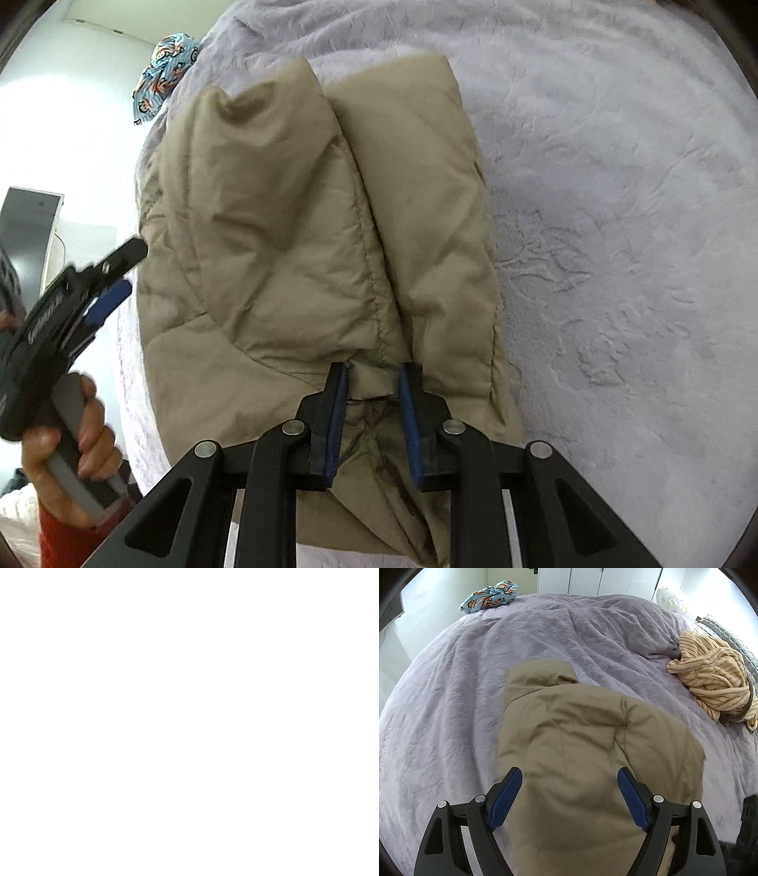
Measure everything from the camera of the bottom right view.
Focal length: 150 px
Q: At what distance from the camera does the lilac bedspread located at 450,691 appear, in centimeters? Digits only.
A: 22.9
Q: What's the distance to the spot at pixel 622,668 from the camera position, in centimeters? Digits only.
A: 36.5
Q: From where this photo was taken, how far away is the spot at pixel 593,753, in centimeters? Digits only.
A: 12.9
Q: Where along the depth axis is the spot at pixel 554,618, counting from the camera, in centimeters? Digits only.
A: 38.7
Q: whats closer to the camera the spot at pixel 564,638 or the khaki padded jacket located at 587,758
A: khaki padded jacket located at 587,758
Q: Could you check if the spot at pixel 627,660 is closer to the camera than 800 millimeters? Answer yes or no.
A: yes
